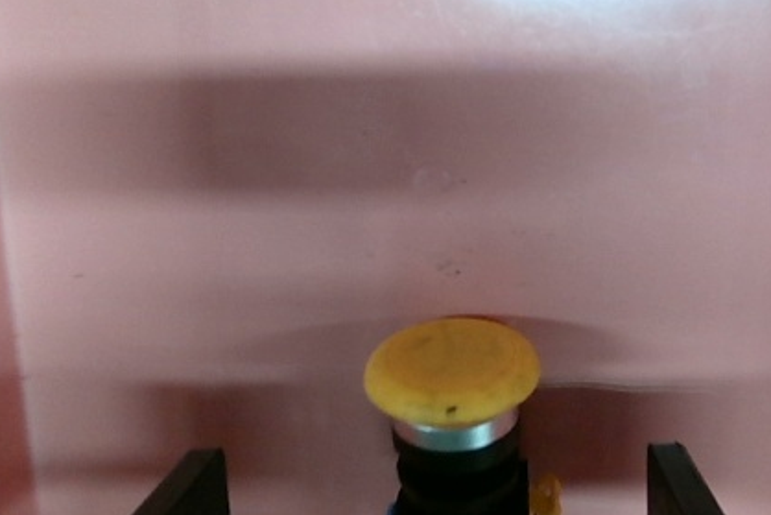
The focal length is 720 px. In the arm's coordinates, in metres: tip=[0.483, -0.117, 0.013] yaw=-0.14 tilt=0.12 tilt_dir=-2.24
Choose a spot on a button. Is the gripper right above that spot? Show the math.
Button: at (454, 473)
Spot straight below the gripper: (438, 458)
Gap right in the image: about 0.005 m
Gap up in the image: about 0.003 m
Image right, in the arm's axes = (cos(yaw), sin(yaw)) = (cos(-0.14), sin(-0.14)) = (0.990, -0.140)
Image up, in the arm's axes = (-sin(yaw), cos(yaw)) = (0.140, 0.990)
Move = gap right * image right + gap up * image up = 0.005 * (0.990, -0.140) + 0.003 * (0.140, 0.990) = (0.005, 0.002) m
New position = tip + move = (0.483, -0.117) + (0.005, 0.002) = (0.488, -0.115) m
Distance to move = sqrt(0.005^2 + 0.002^2) = 0.005 m
Lined up (within 0.02 m)? 0.005 < 0.02, so yes
